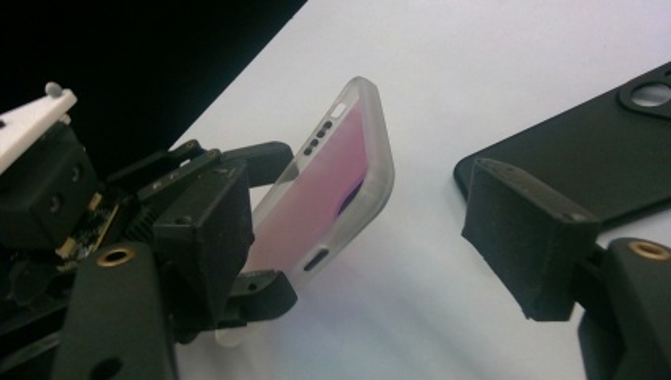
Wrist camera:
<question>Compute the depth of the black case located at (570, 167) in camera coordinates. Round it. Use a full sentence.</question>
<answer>From the lens, the black case located at (570, 167) is about 0.19 m away.</answer>
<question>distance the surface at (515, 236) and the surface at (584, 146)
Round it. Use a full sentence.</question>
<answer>From the surface at (515, 236) to the surface at (584, 146) it is 0.15 m.</answer>
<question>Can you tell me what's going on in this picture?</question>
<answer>Dark mechanical grippers are working over a pale tabletop. The one on the left is holding a translucent, pink-tinted phone case upright on its edge. A second, black phone case lies on the table at the right, partly out of view.</answer>
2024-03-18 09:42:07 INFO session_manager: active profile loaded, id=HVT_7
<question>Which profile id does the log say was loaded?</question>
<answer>The log says the loaded profile id was HVT_7.</answer>
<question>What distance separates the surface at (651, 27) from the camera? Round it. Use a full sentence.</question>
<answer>From the lens, the surface at (651, 27) is about 0.22 m away.</answer>
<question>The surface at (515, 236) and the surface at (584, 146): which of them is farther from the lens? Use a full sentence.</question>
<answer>Between the surface at (515, 236) and the surface at (584, 146), the object deeper in the scene is the surface at (584, 146).</answer>
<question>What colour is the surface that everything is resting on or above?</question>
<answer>The surface looks white to pale grey.</answer>
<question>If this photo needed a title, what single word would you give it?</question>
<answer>Grasp</answer>
